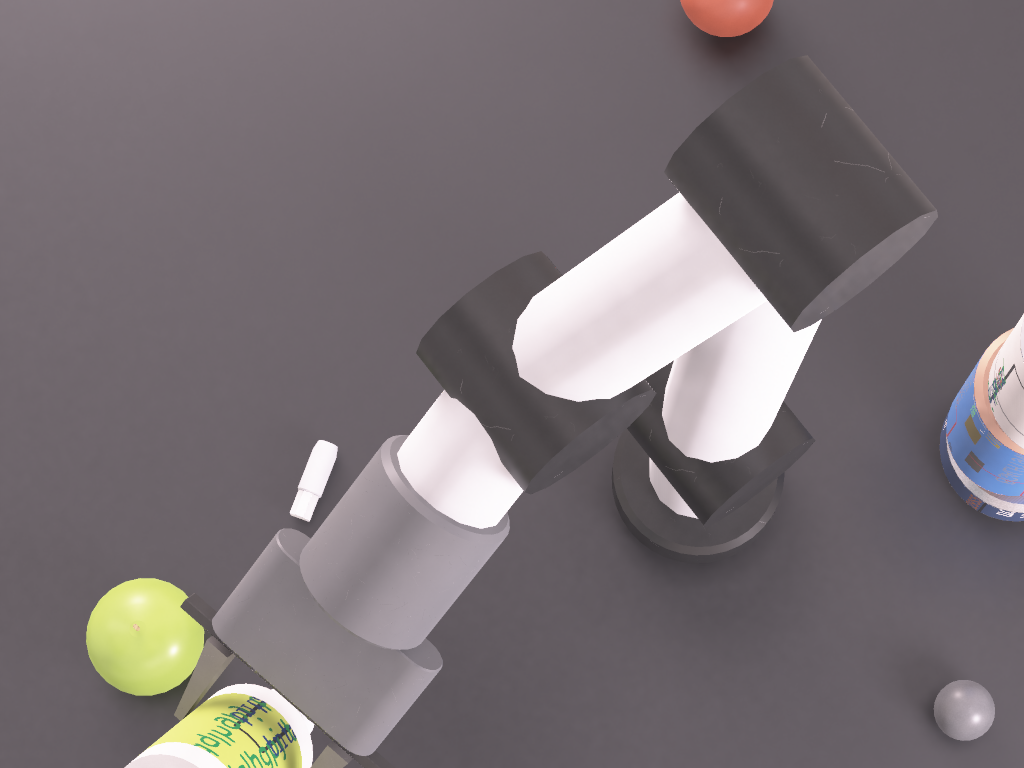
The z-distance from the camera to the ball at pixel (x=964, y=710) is 1.5 metres.
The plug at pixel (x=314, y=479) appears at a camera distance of 1.6 metres.
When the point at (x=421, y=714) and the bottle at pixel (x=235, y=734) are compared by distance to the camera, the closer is the bottle at pixel (x=235, y=734).
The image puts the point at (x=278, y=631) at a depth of 1.3 metres.
